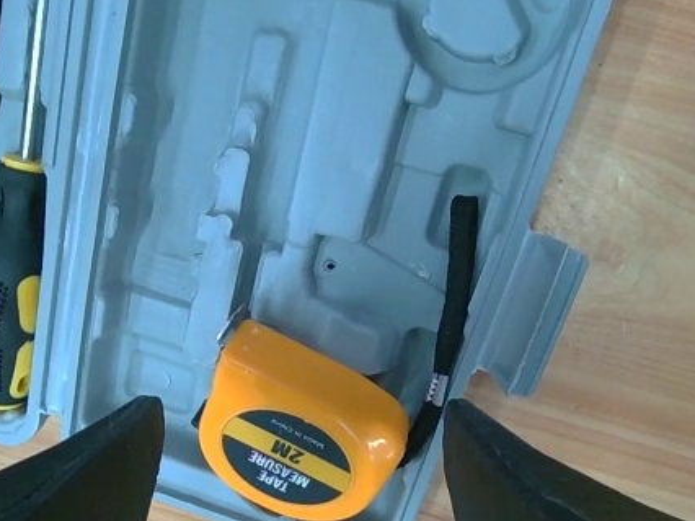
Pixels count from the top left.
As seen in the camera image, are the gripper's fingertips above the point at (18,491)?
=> Yes.
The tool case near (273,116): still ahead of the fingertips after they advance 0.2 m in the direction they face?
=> No
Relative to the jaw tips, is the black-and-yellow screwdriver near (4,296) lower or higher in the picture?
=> In the picture, the black-and-yellow screwdriver near (4,296) appears higher than the jaw tips.
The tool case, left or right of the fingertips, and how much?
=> From here, 0.010 m to the left.
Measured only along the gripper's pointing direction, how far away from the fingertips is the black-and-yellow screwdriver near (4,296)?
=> About 0.055 m along the axis.
